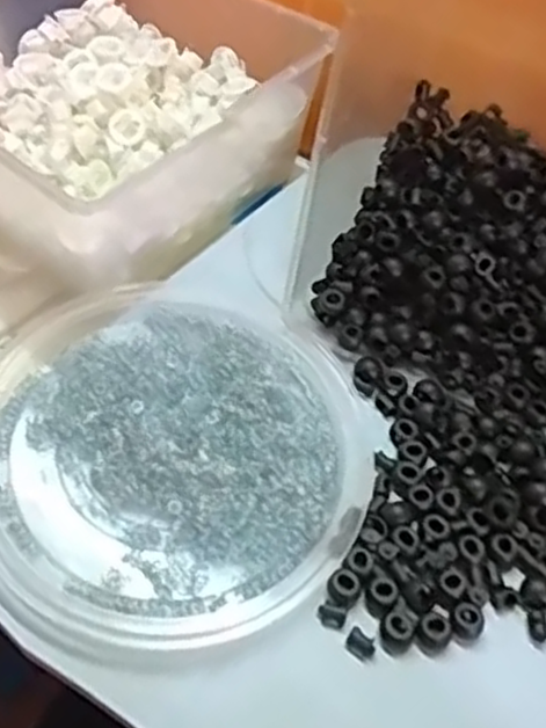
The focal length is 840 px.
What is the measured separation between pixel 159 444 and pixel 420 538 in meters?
0.155

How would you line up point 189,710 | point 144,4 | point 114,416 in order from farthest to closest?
1. point 144,4
2. point 114,416
3. point 189,710

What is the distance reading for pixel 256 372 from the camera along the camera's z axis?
0.544 m

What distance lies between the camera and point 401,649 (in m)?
0.464

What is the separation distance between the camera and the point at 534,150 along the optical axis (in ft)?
1.893

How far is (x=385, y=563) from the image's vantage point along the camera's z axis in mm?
481

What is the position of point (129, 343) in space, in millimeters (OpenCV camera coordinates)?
(-96, -14, 555)

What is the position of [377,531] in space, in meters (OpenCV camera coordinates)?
(0.056, 0.091, 0.493)

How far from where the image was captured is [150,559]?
47.4cm

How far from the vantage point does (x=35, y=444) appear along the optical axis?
1.677ft

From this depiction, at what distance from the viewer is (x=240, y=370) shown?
1.779 ft

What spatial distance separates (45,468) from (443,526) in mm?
232

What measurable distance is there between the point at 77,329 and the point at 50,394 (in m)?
0.058

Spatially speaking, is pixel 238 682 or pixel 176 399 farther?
pixel 176 399

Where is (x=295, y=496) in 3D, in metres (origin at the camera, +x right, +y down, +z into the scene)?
(0.011, 0.073, 0.495)

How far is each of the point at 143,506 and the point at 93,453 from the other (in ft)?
0.146

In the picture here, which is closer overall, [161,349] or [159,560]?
[159,560]

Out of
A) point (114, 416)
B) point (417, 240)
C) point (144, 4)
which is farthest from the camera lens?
point (144, 4)

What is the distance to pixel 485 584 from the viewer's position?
0.484 m

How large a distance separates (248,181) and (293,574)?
1.213 feet

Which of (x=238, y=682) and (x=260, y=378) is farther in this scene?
(x=260, y=378)

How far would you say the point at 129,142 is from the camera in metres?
0.763

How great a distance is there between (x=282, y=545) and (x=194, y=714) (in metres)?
0.095
